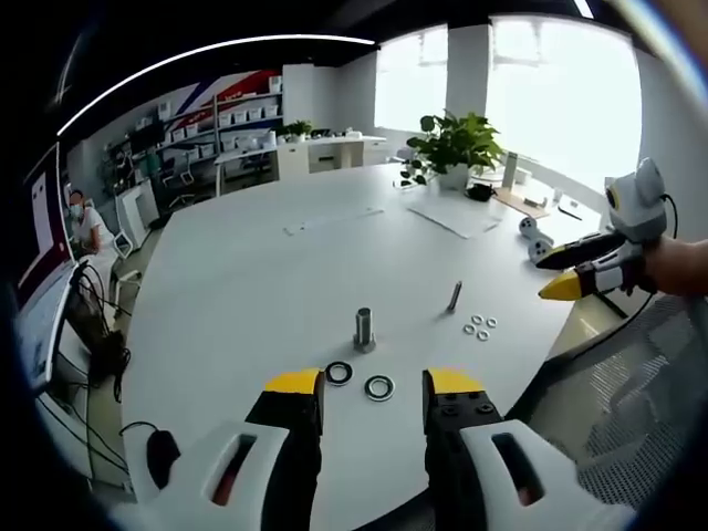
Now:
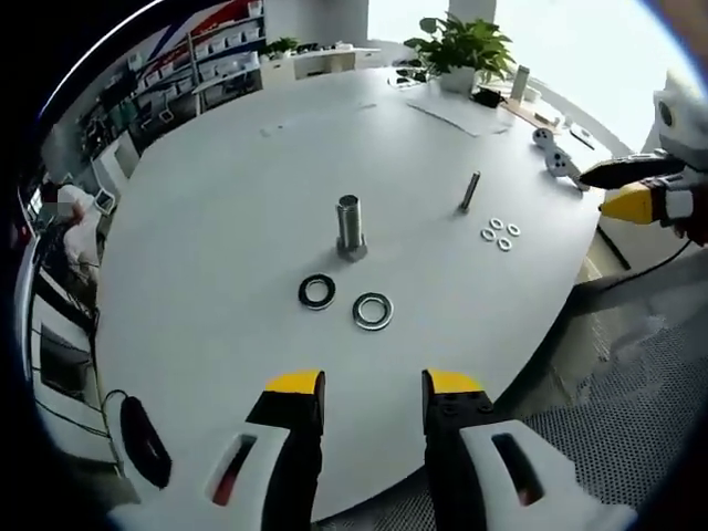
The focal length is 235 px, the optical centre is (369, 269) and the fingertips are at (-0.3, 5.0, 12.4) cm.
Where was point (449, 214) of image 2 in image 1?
[439, 314]
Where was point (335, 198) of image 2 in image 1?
[354, 309]
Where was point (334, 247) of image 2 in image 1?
[351, 341]
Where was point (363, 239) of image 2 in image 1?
[373, 336]
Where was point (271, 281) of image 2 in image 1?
[293, 360]
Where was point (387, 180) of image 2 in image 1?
[391, 287]
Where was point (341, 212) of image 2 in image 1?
[358, 320]
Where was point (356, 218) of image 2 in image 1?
[369, 323]
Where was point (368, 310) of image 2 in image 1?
[376, 387]
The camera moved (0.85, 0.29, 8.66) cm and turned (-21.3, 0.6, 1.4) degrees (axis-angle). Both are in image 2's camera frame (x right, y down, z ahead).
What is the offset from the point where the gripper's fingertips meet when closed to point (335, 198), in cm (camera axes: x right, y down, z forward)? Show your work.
In image 1: (354, 309)
Lens distortion: too large to triangulate
Depth ≈ 28.9 cm
Right of the camera ≈ -4.4 cm
Down from the camera ≈ -9.0 cm
Offset = (right, down, depth) - fingertips = (-4.4, -9.0, 28.9) - (-0.3, 5.0, 12.4) = (-4.1, -14.0, 16.5) cm
Is that point where the fingertips would close? no
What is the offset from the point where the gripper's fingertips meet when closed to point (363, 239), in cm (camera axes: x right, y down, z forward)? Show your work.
In image 1: (373, 336)
Lens distortion: small
Corrected for the turn = (373, 336) rotated by (21.3, -0.6, -1.4) degrees = (371, 247)
Disparity in x = 371 - 363 = 8 px, too small to triangulate
Depth ≈ 23.8 cm
Right of the camera = (x - centre x) · depth / focal length = (363 - 369) · 23.8 / 235 = -0.6 cm
Down from the camera = (y - centre y) · depth / focal length = (239 - 269) · 23.8 / 235 = -3.0 cm
Offset = (right, down, depth) - fingertips = (-0.6, -3.0, 23.8) - (-0.3, 5.0, 12.4) = (-0.3, -8.0, 11.4) cm
Is that point where the fingertips would close? no
